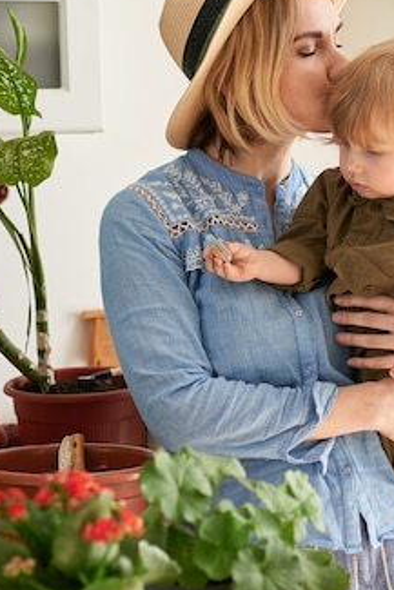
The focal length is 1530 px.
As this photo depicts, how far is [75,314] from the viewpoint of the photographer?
3.26 metres

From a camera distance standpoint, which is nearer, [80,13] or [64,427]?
[64,427]

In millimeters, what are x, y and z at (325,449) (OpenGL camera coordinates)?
(158, -189, -1873)

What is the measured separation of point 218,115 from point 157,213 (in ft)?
0.54

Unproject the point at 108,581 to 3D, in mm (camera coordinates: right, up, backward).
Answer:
(-60, -193, -1027)

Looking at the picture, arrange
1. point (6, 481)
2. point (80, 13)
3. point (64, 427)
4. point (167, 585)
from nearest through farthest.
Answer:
point (167, 585), point (6, 481), point (64, 427), point (80, 13)

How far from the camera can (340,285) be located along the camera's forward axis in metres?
1.92

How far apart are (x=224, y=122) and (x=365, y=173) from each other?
198 millimetres

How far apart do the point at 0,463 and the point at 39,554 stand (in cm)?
88

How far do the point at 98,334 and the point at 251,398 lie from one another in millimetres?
1471

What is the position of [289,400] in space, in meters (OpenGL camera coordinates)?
(0.11, -0.12, -1.81)

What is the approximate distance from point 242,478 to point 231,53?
855 mm

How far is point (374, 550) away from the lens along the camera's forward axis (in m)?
1.88

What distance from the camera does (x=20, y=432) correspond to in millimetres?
2256

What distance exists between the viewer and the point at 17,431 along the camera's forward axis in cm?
246

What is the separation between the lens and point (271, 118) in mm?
1903

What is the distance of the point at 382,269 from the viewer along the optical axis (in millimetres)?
1886

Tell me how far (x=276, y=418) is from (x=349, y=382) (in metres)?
0.18

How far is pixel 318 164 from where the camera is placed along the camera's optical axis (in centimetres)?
353

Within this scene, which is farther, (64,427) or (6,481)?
(64,427)

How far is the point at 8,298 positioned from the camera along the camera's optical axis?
3190 millimetres

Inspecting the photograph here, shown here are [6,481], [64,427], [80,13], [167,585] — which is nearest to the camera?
[167,585]

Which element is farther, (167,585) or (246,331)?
(246,331)
